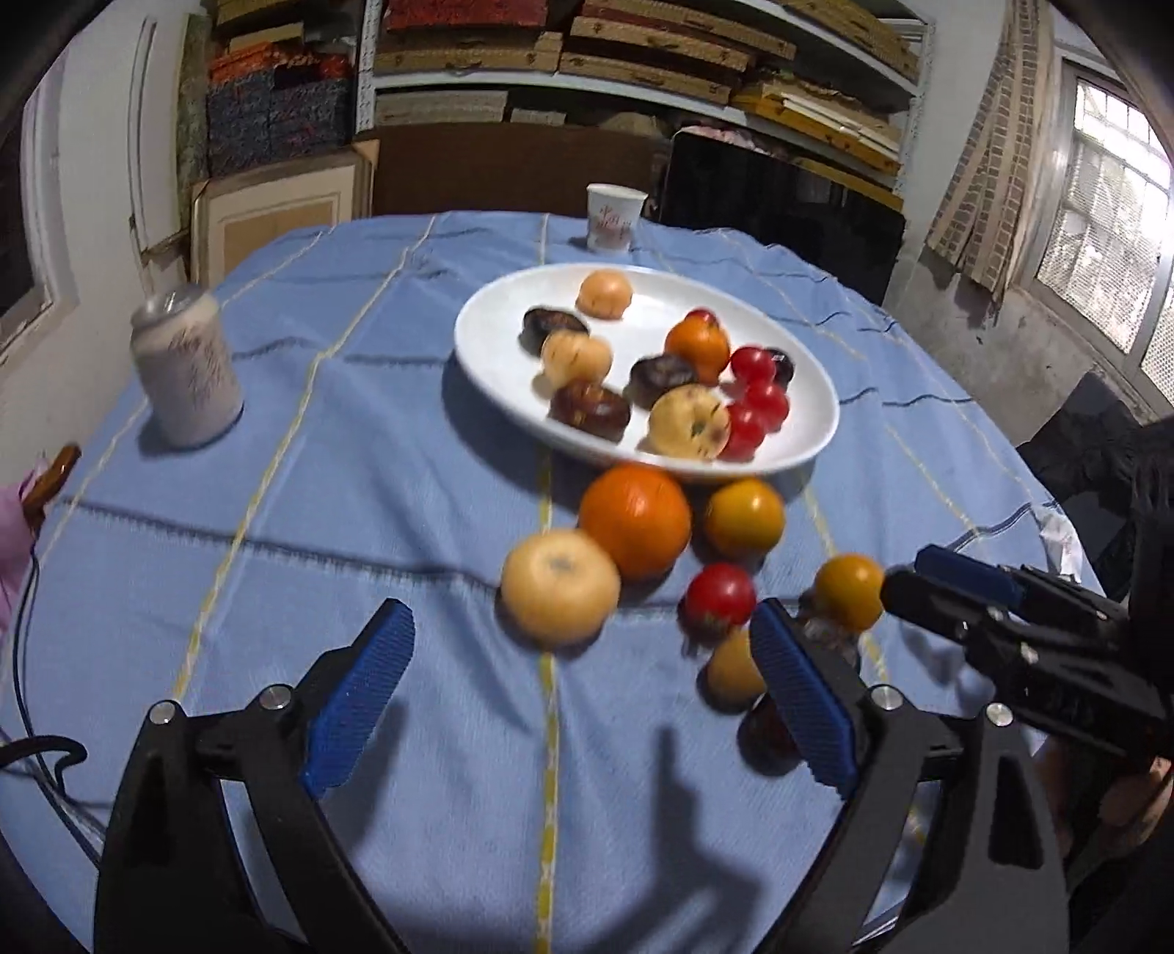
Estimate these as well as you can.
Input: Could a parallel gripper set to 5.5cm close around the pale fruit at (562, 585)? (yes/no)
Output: yes
